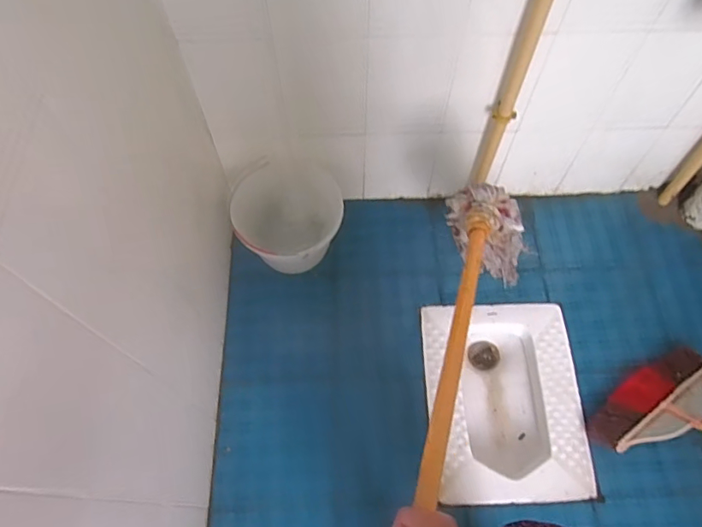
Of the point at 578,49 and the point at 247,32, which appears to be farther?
the point at 578,49

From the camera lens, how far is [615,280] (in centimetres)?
147.9

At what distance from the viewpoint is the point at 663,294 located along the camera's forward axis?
1.458 metres

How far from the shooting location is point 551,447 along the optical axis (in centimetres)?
127.8

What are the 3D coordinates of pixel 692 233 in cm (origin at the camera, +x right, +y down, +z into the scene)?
(106.8, -9.2, 158.0)

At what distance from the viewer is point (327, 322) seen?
1406 millimetres

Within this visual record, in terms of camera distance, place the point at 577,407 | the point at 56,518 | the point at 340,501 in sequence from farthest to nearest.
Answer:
the point at 577,407 > the point at 340,501 > the point at 56,518

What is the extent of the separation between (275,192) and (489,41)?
634 mm

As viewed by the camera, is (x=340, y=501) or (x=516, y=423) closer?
(x=340, y=501)

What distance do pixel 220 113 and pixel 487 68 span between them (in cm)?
63.3

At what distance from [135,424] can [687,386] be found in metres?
1.265

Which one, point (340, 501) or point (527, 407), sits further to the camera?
point (527, 407)

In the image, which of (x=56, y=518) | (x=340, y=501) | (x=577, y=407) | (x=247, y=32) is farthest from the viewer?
(x=577, y=407)

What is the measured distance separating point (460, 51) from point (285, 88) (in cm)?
40.2

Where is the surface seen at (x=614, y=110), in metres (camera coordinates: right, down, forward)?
(0.681, -0.395, 1.307)

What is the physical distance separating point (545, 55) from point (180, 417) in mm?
1087

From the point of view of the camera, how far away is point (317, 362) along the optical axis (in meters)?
1.346

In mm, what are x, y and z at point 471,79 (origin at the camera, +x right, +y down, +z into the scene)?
(284, -434, 1195)

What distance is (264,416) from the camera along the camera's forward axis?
1.266 m

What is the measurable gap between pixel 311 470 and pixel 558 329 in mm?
766

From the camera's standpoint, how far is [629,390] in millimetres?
1316

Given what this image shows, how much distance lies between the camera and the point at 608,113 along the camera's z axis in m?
1.317

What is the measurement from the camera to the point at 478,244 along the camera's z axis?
2.982 ft
